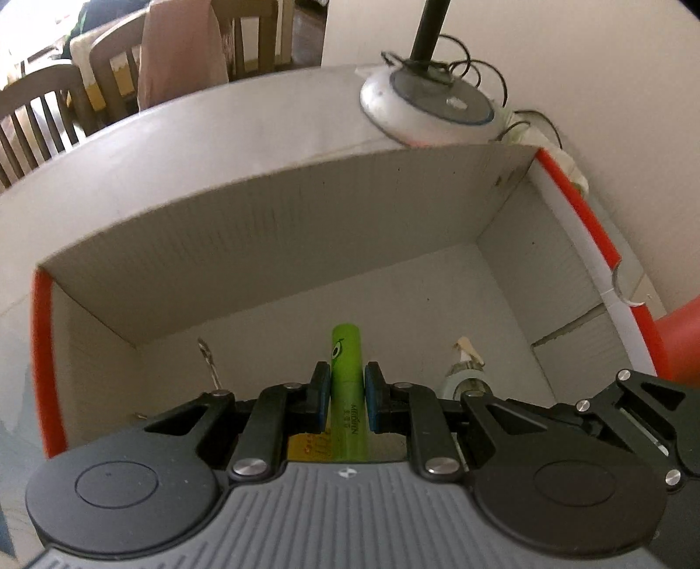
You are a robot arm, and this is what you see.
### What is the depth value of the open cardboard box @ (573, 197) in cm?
15.2cm

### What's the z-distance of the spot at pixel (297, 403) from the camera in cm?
10.0cm

